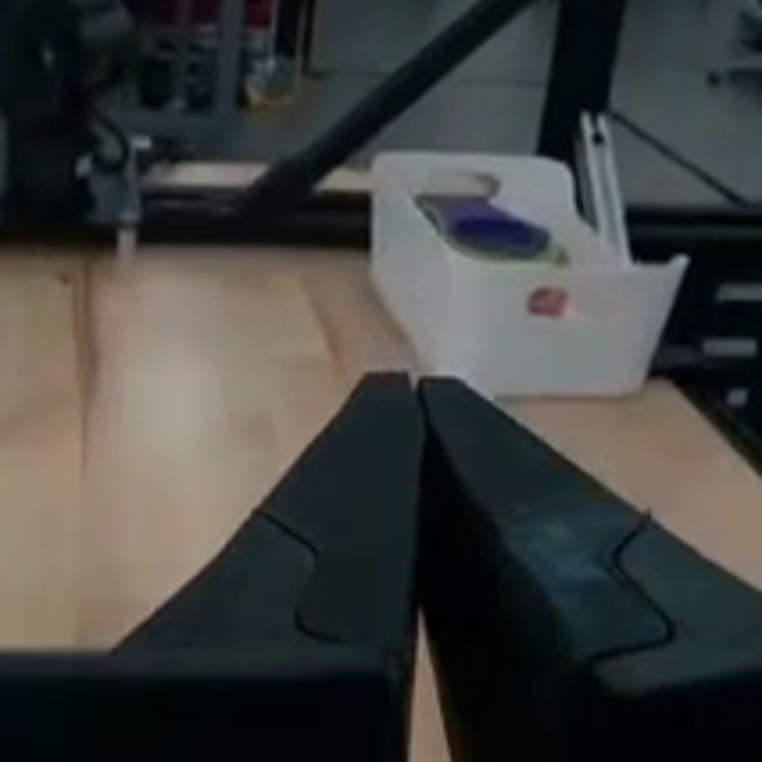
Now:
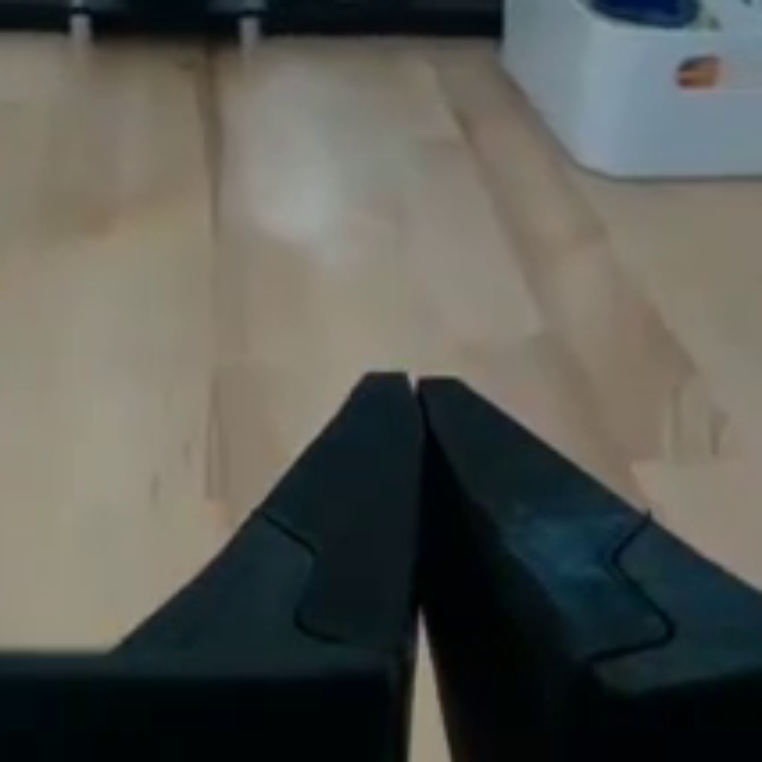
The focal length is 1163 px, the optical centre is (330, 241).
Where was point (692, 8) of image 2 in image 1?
[542, 239]
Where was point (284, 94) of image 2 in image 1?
[158, 309]
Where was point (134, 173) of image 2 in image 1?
[6, 391]
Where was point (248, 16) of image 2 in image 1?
[126, 228]
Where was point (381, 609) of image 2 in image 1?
on the gripper
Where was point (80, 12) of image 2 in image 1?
out of view
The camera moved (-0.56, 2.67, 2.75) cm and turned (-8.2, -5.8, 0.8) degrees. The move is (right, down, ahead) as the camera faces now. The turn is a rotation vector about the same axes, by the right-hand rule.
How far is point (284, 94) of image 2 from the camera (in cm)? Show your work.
Match in image 1: (158, 309)
Lens distortion: small
Corrected for the turn = (158, 309) rotated by (8.2, 5.8, -0.8) degrees = (277, 144)
Parallax in y = 144 - 94 = 50 px
Pixels from centre = 144 - 241 = -97 px
Depth = (focal length * move down - pixels from centre * move ahead) / parallax = (1163 * 2.67 - (-97) * 2.75) / 50 = (3105.21 - (-266.75)) / 50 = 3371.96 / 50 = 67.4 cm
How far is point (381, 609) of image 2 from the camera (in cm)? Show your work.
Match in image 1: it moves with the camera, so can't triangulate
Depth by eye ≈ 6.3 cm
